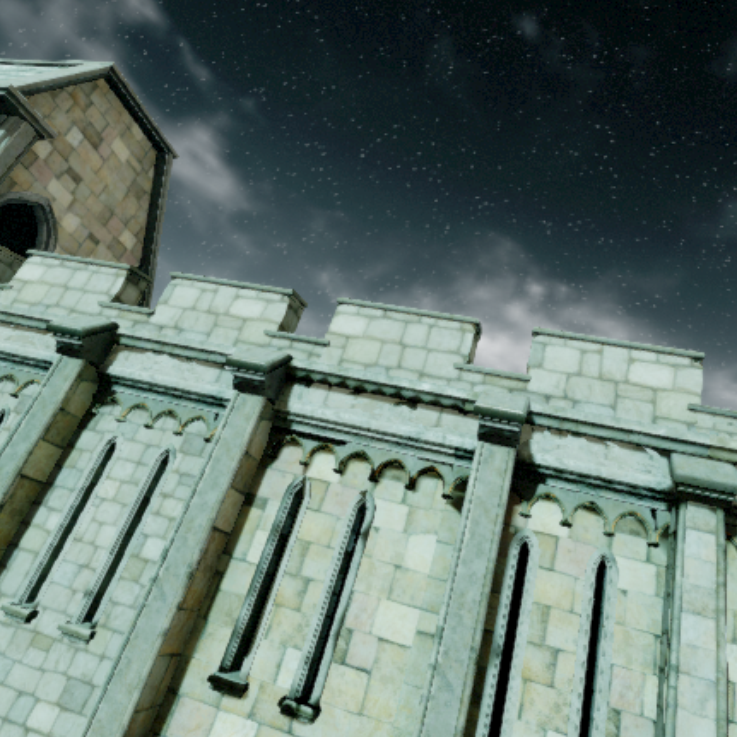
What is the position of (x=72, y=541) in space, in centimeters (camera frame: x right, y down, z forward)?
(-411, 241, 861)

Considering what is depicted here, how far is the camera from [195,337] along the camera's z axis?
944 cm

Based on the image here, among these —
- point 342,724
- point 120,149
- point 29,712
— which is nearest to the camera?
point 342,724

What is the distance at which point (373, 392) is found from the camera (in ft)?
26.6

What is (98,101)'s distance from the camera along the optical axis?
612 inches

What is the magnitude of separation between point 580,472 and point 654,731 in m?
2.80

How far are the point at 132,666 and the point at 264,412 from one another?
330cm

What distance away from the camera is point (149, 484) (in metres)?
8.76

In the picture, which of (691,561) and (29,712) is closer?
(691,561)

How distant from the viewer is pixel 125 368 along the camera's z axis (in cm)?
947

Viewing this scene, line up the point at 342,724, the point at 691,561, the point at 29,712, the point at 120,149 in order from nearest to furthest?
the point at 691,561, the point at 342,724, the point at 29,712, the point at 120,149

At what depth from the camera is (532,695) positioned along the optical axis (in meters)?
6.36

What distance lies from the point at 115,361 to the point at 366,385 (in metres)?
4.34

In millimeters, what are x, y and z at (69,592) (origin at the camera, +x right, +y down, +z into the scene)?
(-3977, 3005, 8293)

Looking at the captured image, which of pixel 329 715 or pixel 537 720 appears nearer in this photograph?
pixel 537 720

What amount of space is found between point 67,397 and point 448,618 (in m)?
6.64

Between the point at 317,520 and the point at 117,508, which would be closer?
the point at 317,520

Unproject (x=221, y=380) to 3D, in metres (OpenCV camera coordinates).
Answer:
(-2.22, 0.16, 8.94)

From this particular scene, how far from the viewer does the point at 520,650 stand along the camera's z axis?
21.4 ft

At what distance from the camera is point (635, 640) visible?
6.29 metres

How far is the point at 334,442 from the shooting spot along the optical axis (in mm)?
8232

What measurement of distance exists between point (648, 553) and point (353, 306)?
551cm

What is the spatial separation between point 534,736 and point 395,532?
272cm
